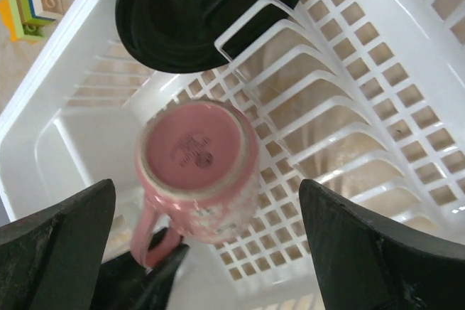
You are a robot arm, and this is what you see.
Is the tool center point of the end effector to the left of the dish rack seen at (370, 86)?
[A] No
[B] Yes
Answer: [B] Yes
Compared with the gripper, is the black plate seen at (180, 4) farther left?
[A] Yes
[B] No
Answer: [A] Yes
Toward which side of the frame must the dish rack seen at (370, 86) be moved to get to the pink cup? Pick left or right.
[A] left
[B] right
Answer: [A] left
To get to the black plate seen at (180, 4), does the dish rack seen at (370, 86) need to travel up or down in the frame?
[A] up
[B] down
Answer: [A] up
